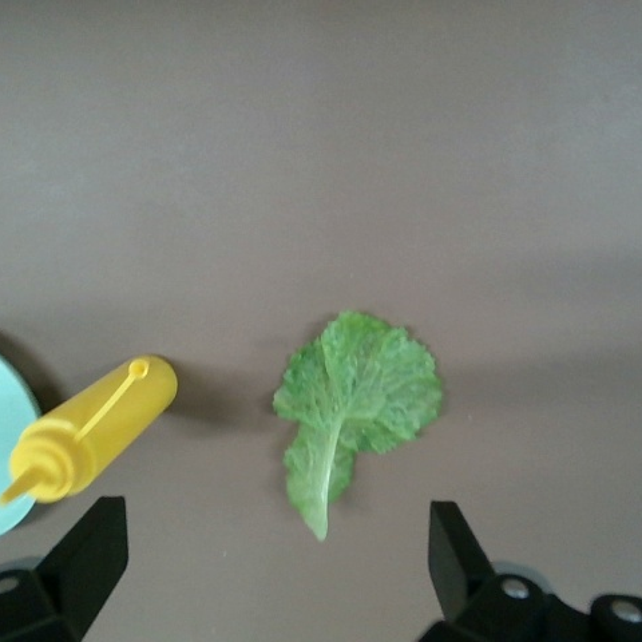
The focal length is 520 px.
If the yellow mustard bottle near (67, 447) shifted slightly left in the frame, would the horizontal distance between the yellow mustard bottle near (67, 447) and the green lettuce leaf shrink?
A) yes
B) no
=> B
If a crop box centered on the green lettuce leaf were slid until it was centered on the yellow mustard bottle near (67, 447), would it slide right or left?
A) right
B) left
=> B
